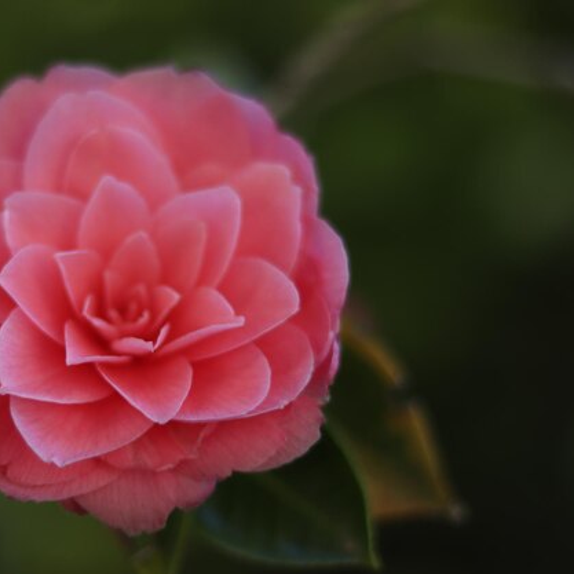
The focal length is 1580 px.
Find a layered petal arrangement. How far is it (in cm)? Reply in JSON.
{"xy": [114, 293], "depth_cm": 28.7}
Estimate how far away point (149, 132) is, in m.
0.290
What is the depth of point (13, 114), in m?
0.290
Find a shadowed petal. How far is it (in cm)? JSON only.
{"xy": [41, 366], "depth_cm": 26.8}
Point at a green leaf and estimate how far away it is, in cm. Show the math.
Pixel: (387, 434)
Endpoints: (343, 329), (423, 515)
Size in pixels = sqrt((423 - 343)**2 + (515 - 329)**2) = 202 px
True size ~ 4.0 cm
Depth = focal length * true size / size in pixels = 1580 * 4.0 / 202 = 31.3 cm
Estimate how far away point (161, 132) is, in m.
0.292
